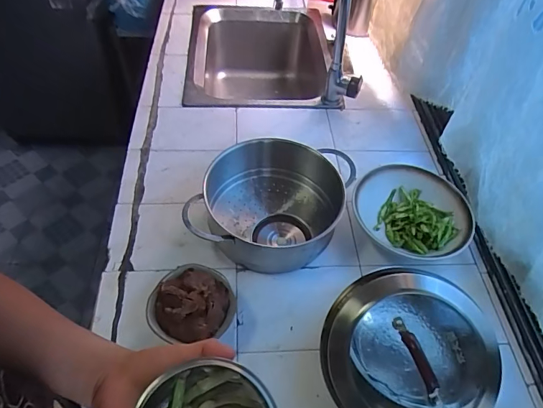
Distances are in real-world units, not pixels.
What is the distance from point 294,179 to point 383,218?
194 millimetres

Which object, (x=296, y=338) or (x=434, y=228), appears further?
(x=434, y=228)

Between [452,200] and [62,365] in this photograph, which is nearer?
[62,365]

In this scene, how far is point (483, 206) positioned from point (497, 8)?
1.111 ft

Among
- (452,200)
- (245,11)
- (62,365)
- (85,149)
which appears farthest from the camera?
(85,149)

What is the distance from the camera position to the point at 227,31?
135.7cm

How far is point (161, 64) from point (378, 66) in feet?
1.852

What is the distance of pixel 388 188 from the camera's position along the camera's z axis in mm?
806

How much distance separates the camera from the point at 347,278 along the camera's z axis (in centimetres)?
71.7

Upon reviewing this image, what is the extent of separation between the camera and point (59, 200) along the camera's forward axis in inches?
64.71

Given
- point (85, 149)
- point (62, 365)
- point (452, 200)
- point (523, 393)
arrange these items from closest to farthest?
point (62, 365) → point (523, 393) → point (452, 200) → point (85, 149)

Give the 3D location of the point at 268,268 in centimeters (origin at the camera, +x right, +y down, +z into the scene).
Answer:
(-0.4, 11.1, 70.7)

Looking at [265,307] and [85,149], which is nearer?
[265,307]

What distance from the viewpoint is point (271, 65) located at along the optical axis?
1.402 meters

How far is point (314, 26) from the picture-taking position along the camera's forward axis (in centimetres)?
120.2

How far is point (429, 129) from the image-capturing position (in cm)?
95.9

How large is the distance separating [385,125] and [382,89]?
14.0 centimetres

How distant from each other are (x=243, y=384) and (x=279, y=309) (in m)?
0.341

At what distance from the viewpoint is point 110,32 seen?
1448 mm

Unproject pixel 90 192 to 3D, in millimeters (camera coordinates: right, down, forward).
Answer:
(-736, -48, 1656)

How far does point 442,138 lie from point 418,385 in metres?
0.473

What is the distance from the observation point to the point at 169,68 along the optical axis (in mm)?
1060

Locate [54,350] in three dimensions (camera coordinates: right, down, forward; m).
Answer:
(-0.191, 0.129, 0.360)
